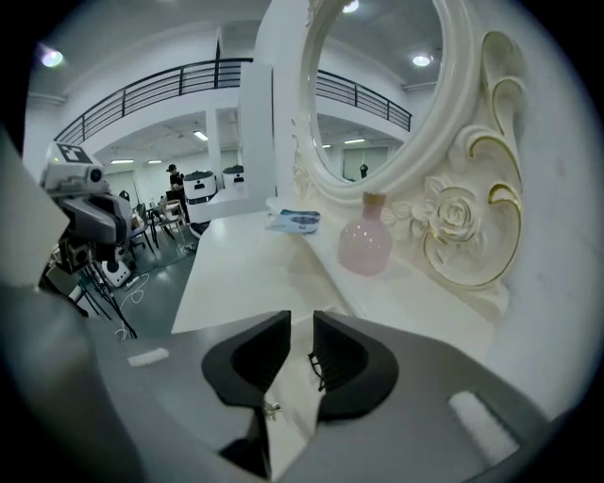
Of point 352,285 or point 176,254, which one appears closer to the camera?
point 352,285

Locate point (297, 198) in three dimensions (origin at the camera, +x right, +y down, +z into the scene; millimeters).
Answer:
(-22, -170, 574)

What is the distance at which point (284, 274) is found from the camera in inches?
12.66

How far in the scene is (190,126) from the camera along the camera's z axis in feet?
8.70

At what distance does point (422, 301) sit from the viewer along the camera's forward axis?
138mm

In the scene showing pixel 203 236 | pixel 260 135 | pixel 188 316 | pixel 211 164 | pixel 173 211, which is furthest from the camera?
pixel 211 164

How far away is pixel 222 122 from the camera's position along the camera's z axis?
2.83 meters

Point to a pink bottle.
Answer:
(365,241)

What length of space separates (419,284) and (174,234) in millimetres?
3480

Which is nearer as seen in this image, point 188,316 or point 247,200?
point 188,316

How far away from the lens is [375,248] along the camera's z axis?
6.72 inches

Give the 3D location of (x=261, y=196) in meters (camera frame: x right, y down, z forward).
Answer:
(-0.370, -0.389, 1.230)

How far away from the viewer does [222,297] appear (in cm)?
25.9

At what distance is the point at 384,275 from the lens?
0.18 m

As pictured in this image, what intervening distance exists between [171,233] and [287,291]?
3.21 m

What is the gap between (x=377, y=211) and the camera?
6.45 inches

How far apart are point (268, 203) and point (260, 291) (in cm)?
38.7

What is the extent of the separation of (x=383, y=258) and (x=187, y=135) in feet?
18.32
